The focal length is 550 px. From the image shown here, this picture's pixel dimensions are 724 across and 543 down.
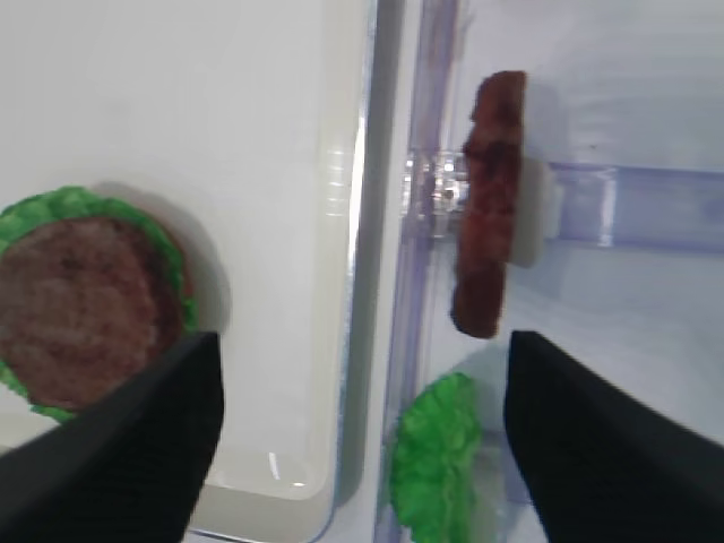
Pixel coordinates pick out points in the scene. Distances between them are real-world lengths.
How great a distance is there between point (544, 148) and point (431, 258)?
6.8 cm

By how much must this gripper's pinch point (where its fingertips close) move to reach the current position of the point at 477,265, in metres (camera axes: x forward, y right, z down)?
(0.036, 0.033, -0.022)

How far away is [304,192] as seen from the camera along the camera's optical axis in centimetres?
26.1

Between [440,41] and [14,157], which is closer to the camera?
[440,41]

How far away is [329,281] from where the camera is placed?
26.6cm

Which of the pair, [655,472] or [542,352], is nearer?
[655,472]

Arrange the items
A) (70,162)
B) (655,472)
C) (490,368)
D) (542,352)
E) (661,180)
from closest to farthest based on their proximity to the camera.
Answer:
(655,472) < (542,352) < (661,180) < (490,368) < (70,162)

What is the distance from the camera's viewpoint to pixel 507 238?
0.154m

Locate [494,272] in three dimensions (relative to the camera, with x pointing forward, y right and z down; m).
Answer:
(0.159, 0.037, 0.005)

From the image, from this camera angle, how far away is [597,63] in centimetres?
22.7

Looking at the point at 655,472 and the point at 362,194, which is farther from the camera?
the point at 362,194

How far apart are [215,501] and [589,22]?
0.963 feet

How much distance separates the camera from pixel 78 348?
26.0cm

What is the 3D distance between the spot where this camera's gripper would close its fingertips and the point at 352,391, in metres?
0.157

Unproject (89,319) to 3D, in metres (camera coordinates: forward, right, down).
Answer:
(0.255, -0.126, 0.030)

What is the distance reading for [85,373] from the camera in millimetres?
262

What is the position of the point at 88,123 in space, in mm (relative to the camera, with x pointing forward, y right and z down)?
(277, -137, -65)

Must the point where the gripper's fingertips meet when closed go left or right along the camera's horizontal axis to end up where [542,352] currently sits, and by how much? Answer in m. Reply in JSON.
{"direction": "right", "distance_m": 0.034}

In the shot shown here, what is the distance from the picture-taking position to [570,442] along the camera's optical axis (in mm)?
90

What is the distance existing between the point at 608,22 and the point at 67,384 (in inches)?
11.32

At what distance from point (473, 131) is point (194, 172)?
0.160m

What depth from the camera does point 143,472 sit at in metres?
0.083

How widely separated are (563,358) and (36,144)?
0.284 metres

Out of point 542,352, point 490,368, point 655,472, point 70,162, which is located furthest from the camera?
point 70,162

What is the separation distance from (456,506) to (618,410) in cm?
16.5

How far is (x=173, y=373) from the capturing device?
9.6 centimetres

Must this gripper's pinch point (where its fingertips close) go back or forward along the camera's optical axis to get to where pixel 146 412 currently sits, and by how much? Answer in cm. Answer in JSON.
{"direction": "back", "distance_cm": 3.8}
